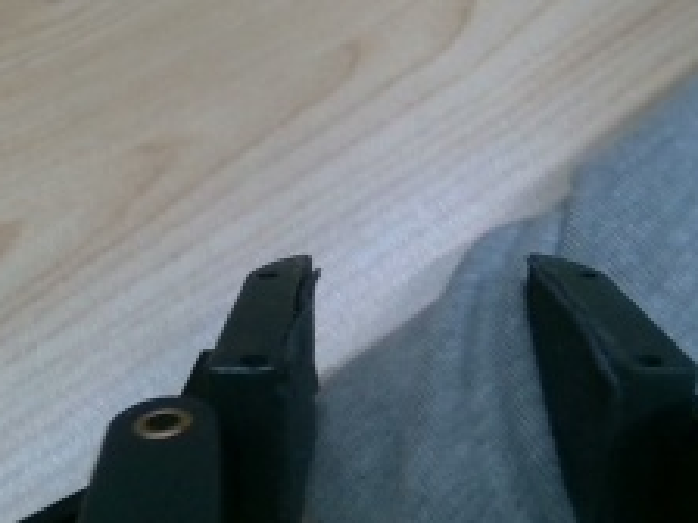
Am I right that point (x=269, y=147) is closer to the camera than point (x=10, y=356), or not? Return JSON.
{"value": false}
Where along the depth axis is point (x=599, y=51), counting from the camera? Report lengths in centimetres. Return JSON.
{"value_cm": 15.9}
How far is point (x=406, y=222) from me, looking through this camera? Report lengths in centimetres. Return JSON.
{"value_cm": 13.5}
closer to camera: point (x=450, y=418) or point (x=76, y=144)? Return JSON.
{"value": "point (x=450, y=418)"}
